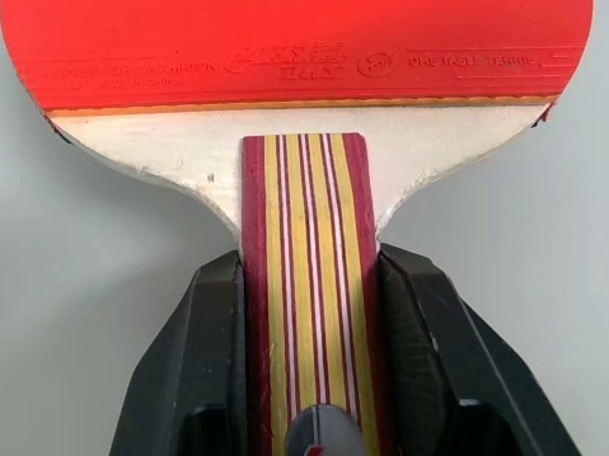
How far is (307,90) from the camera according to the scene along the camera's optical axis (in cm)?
10.5

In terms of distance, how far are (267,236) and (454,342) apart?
35mm

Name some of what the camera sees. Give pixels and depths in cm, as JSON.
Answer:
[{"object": "table tennis paddle", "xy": [296, 5], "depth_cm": 10.9}]

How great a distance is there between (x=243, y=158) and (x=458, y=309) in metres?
0.048

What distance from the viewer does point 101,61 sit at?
0.102 m

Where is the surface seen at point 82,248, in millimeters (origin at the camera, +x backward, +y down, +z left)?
(-124, 5, 57)

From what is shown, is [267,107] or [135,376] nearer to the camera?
[135,376]

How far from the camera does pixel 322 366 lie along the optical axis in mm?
76

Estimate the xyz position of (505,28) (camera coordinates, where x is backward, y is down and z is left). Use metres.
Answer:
(-0.115, -0.045, -0.045)

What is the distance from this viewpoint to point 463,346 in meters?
0.066

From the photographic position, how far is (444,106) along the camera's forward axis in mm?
108

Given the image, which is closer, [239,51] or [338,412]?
[338,412]

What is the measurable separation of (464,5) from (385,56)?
23 mm

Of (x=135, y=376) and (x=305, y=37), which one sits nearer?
(x=135, y=376)

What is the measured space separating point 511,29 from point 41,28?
0.103 m

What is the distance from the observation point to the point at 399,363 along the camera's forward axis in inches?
2.90

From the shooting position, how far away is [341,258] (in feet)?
0.276

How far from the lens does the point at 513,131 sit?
109 mm
